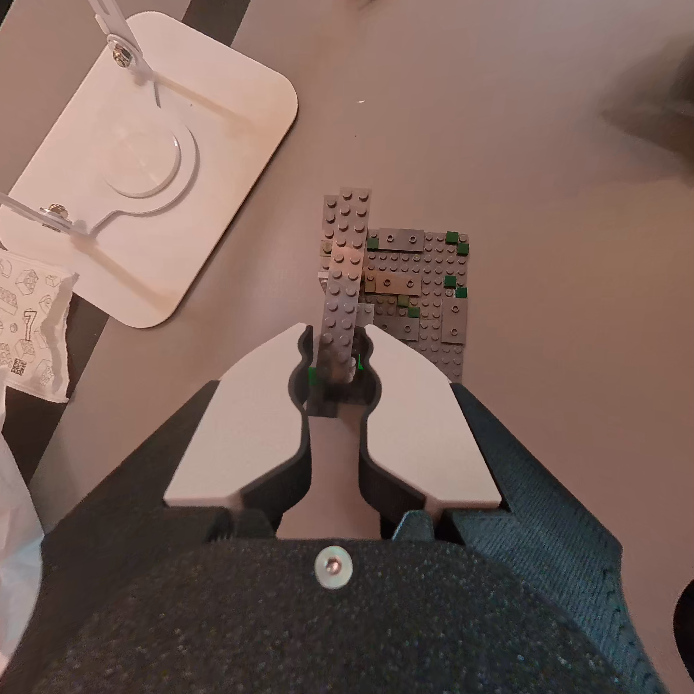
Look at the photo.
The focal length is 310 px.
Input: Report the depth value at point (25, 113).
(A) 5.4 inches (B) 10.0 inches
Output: B
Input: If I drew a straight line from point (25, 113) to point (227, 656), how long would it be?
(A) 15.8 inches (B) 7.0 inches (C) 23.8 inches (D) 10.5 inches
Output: A
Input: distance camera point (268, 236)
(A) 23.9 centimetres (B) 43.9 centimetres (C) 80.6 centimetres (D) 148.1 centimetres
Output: A
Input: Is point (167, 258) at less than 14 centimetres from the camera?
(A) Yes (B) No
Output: B
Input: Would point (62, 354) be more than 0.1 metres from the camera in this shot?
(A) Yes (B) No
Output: A
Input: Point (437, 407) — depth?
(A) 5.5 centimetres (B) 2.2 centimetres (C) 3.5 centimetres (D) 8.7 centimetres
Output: D
